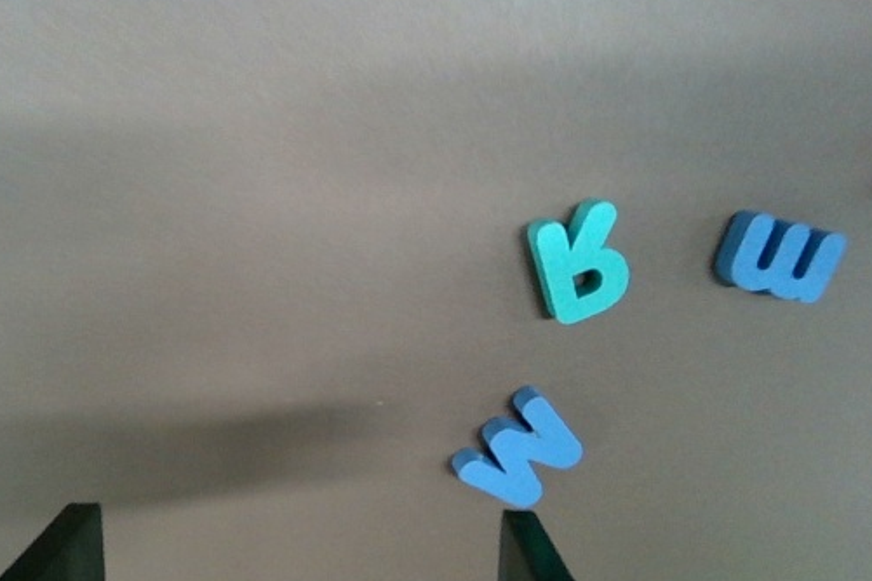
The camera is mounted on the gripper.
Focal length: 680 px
Along the gripper's axis, how far is the teal letter at (573, 253) ahead of the jaws?
A. 4 cm
B. 7 cm
C. 12 cm
Answer:
A.
For the teal letter at (573, 253), what's the left/right correction for the gripper?
A. left by 8 cm
B. right by 8 cm
Answer:
B.
